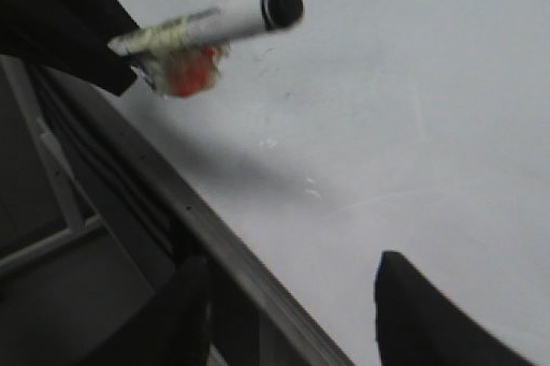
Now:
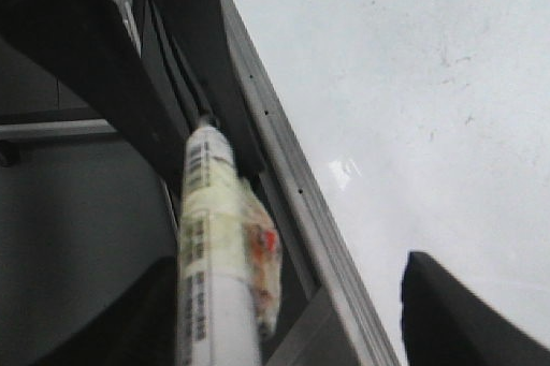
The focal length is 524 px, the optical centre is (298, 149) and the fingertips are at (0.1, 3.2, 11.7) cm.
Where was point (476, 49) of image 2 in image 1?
[273, 41]
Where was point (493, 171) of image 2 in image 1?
[317, 126]
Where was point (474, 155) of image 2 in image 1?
[299, 120]
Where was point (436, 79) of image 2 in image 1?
[255, 75]
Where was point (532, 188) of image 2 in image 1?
[345, 127]
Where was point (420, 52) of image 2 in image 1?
[237, 59]
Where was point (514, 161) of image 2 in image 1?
[327, 113]
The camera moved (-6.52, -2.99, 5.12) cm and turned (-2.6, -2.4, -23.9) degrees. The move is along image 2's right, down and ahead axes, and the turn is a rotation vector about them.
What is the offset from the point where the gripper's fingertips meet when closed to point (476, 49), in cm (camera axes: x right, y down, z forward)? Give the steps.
Same point in image 1: (273, 41)
Lens distortion: small
Corrected for the turn = (273, 41) rotated by (2.6, 2.4, 23.9) degrees = (346, 20)
Disparity in x = 346 - 476 = -130 px
Pixels from centre = 346 - 298 = 48 px
Depth = (focal length * move right - pixels from centre * move ahead) / disparity = (524 * (-6.52) - 48 * 5.12) / (-130) = (-3416.48 - 245.76) / (-130) = -3662.24 / (-130) = 28.2 cm
Right of the camera = (x - centre x) * depth / focal length = (476 - 298) * 28.2 / 524 = 9.6 cm
Down from the camera = (y - centre y) * depth / focal length = (49 - 149) * 28.2 / 524 = -5.4 cm
Offset = (right, down, depth) - fingertips = (9.6, -5.4, 28.2) - (0.1, 3.2, 11.7) = (9.5, -8.6, 16.5) cm
Between the fingers? no
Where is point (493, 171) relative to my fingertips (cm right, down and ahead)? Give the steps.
Same point in image 1: (317, 126)
Lens distortion: small
Corrected for the turn = (317, 126) rotated by (2.6, 2.4, 23.9) degrees = (351, 117)
Disparity in x = 351 - 493 = -142 px
Pixels from centre = 351 - 298 = 53 px
Depth = (focal length * move right - pixels from centre * move ahead) / disparity = (524 * (-6.52) - 53 * 5.12) / (-142) = (-3416.48 - 271.36) / (-142) = -3687.84 / (-142) = 26.0 cm
Right of the camera = (x - centre x) * depth / focal length = (493 - 298) * 26.0 / 524 = 9.7 cm
Down from the camera = (y - centre y) * depth / focal length = (171 - 149) * 26.0 / 524 = 1.1 cm
Offset = (right, down, depth) - fingertips = (9.7, 1.1, 26.0) - (0.1, 3.2, 11.7) = (9.6, -2.1, 14.3) cm
Between the fingers? no
